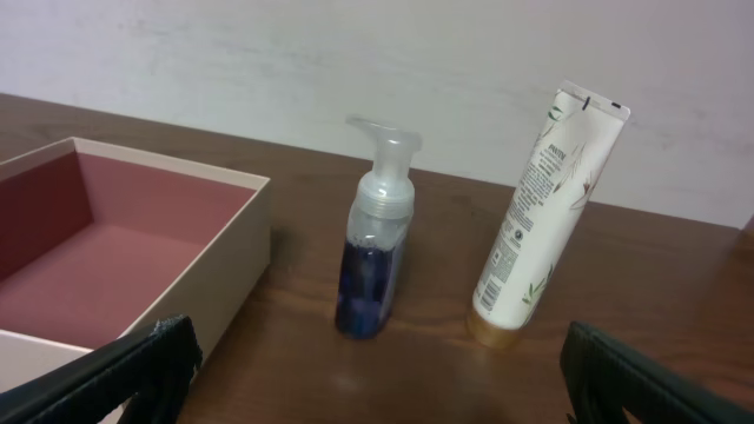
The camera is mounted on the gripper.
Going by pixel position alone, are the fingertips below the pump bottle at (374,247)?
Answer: yes
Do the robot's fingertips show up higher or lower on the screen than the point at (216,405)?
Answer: higher
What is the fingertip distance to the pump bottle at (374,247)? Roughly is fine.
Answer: 7 in
